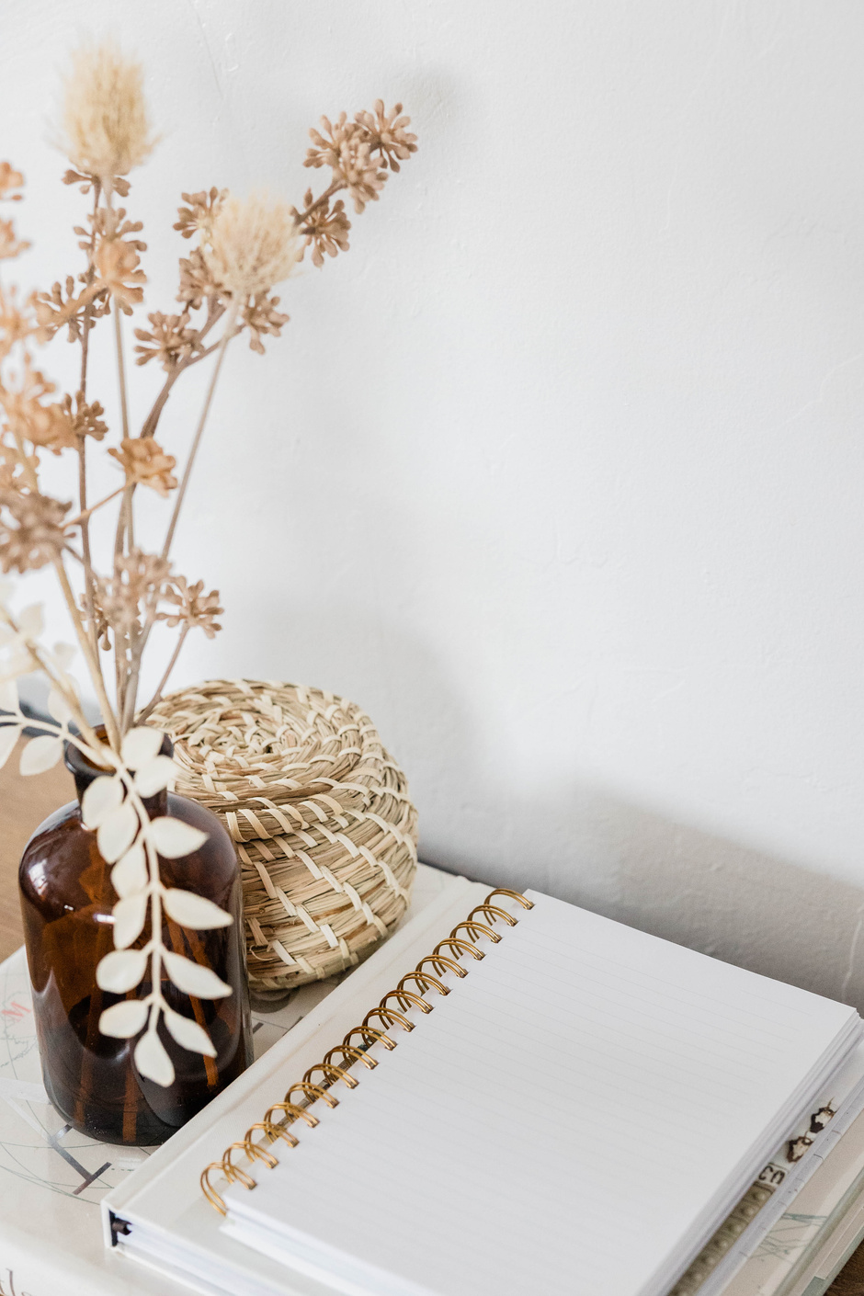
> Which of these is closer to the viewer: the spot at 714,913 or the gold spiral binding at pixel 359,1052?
the gold spiral binding at pixel 359,1052
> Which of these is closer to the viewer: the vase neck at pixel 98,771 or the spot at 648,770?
the vase neck at pixel 98,771
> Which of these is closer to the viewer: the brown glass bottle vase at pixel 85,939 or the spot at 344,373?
the brown glass bottle vase at pixel 85,939
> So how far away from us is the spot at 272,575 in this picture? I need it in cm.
93.3 cm
